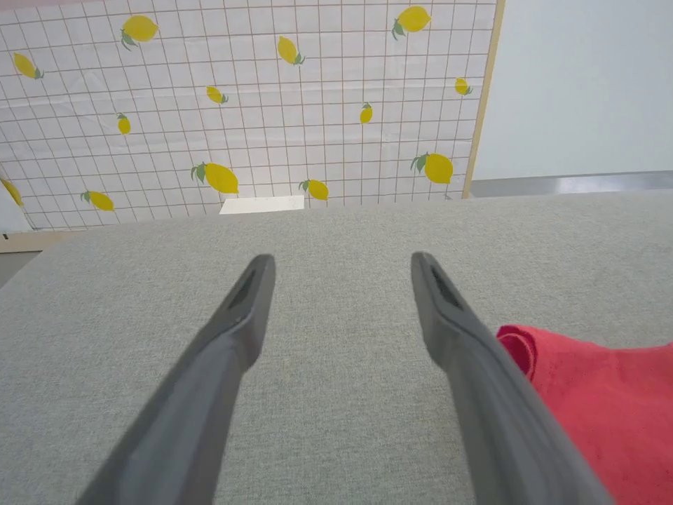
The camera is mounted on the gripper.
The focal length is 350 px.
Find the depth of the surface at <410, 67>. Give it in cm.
Looks like 78.1cm.

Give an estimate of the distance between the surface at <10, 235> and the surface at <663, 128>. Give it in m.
Just about 2.099m.

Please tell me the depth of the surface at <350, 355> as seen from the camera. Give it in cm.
Looks like 23.7cm.

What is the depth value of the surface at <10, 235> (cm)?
92.8cm, roughly.

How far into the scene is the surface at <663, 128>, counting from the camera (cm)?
The depth is 112.2cm.

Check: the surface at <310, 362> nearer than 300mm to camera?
yep

